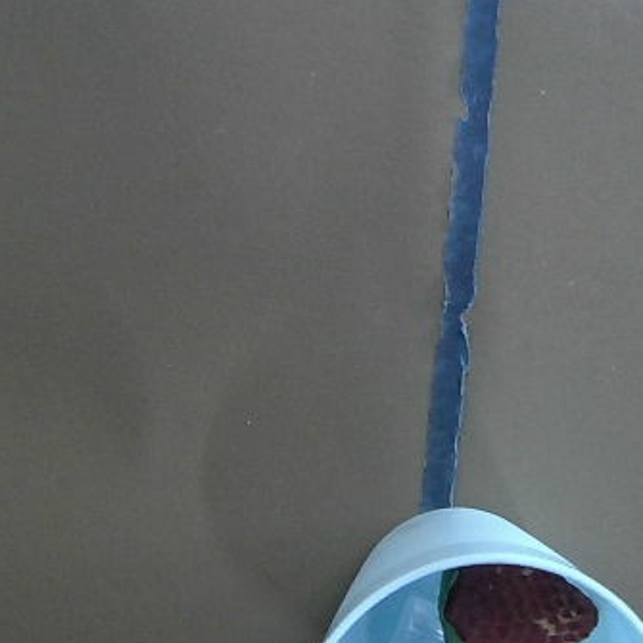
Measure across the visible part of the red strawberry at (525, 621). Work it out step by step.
Real size: about 3.7 cm
Edge pixels: (444, 621), (595, 621)
Size in pixels = 595 - 444 = 151 px
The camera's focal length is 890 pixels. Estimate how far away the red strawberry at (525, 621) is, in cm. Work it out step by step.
Distance = focal length * real size / size in pixels = 890 * 3.7 / 151 = 21.8 cm
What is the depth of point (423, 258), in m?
0.251
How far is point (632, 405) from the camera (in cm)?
25.6
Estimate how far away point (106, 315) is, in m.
0.246
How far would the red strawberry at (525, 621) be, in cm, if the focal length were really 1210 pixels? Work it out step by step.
Distance = focal length * real size / size in pixels = 1210 * 3.7 / 151 = 29.6 cm
